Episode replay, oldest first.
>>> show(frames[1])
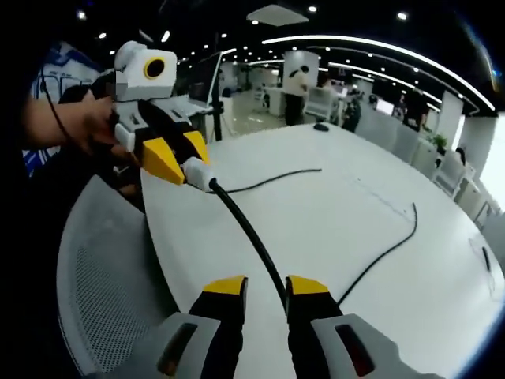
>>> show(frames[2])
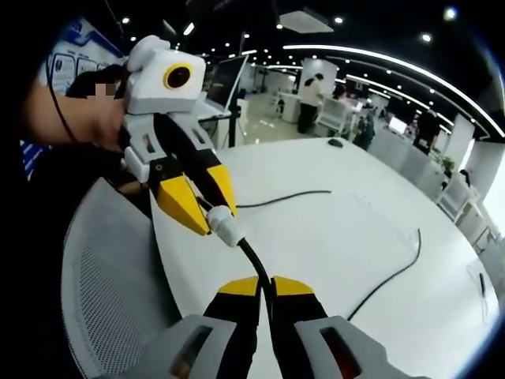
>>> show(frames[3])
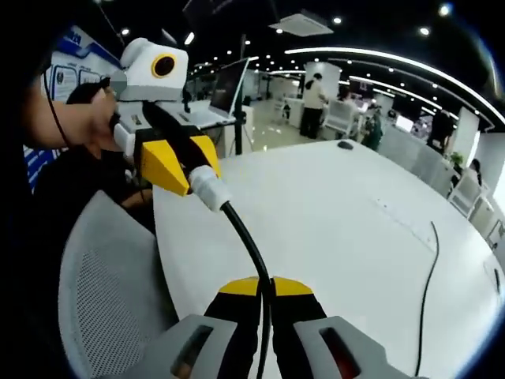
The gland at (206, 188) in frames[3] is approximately 0.02 metres in width.
